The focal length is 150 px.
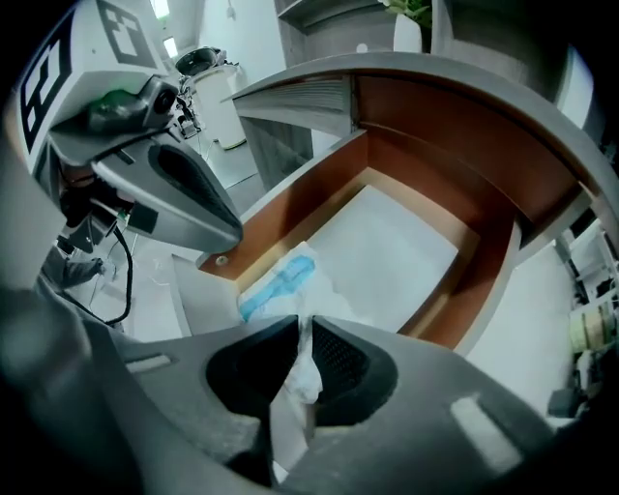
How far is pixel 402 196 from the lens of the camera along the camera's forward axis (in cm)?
15.0

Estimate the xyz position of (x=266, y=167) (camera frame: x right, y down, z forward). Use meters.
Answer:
(-0.219, -0.418, 0.709)

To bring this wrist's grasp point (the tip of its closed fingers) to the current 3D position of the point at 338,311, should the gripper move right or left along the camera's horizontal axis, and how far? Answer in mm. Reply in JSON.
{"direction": "right", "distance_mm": 33}

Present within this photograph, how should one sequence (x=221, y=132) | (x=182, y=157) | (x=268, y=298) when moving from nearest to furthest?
(x=182, y=157), (x=268, y=298), (x=221, y=132)

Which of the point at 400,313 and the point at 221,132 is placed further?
the point at 221,132

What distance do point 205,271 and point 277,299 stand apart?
7.9cm

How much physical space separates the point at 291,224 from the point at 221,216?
0.08m

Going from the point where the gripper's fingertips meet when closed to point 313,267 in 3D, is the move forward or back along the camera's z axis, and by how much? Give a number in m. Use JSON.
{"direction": "forward", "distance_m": 0.024}

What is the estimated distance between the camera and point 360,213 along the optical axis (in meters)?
0.14

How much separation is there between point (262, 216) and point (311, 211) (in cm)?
6.2

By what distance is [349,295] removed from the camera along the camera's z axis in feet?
0.38

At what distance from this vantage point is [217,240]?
85mm

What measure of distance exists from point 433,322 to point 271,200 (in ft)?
0.59

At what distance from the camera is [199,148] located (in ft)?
5.00

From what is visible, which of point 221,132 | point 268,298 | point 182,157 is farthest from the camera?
point 221,132

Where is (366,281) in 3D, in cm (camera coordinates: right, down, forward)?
(4.9, 3.0, 11.7)

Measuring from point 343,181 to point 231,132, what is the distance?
5.206 ft

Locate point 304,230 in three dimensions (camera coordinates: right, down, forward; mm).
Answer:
(-4, -18, 165)

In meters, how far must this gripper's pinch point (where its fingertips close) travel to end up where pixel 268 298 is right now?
0.04

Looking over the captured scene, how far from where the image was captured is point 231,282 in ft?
0.52

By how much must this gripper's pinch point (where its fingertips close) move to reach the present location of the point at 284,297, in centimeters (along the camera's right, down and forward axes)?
(-1.3, -0.7, 1.9)

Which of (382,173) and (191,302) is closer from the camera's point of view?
(191,302)

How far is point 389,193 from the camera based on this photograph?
0.515 feet

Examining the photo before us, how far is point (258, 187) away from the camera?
84.4cm

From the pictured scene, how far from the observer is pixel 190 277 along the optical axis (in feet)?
0.35

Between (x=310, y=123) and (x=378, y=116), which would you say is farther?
(x=310, y=123)

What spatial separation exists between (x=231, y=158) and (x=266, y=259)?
1303mm
